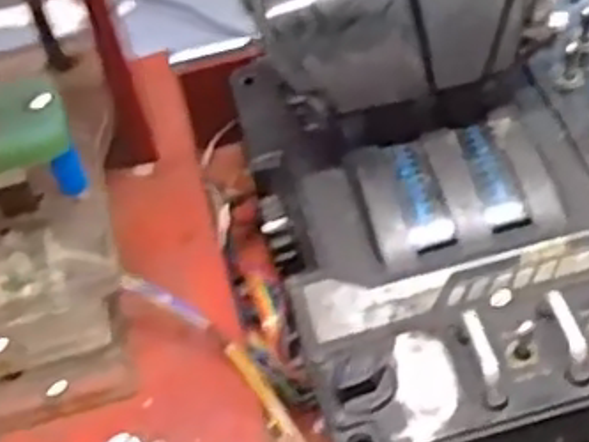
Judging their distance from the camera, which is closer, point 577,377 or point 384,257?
point 577,377

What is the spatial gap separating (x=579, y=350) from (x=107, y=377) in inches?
6.67

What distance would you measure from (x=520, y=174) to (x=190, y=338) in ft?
0.501

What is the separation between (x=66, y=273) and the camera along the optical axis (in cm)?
36.6

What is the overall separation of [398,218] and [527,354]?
0.262ft

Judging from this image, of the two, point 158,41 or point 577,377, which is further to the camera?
point 158,41

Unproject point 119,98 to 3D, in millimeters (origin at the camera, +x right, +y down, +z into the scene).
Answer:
(-70, -49, 414)

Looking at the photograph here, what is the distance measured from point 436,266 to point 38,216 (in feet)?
0.505

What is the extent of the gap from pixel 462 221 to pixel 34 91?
0.174 meters

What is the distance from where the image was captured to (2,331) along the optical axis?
360 mm

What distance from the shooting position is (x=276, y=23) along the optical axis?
41.5 centimetres

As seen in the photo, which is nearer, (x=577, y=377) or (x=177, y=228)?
(x=577, y=377)

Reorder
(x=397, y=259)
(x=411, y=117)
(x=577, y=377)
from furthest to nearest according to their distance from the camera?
(x=411, y=117)
(x=397, y=259)
(x=577, y=377)

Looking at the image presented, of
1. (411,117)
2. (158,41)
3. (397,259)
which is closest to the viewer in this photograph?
(397,259)

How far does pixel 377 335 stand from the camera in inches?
15.12

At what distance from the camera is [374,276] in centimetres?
40.3

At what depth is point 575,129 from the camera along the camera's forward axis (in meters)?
0.436

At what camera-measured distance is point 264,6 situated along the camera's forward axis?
0.425 metres

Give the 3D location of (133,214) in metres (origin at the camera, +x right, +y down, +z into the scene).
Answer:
(-0.066, -0.002, 0.424)

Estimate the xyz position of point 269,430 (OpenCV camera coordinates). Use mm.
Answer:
(-9, 74, 358)

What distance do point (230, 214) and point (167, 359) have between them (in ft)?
0.326

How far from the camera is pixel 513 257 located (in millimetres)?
402

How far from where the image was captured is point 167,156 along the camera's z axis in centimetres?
44.6
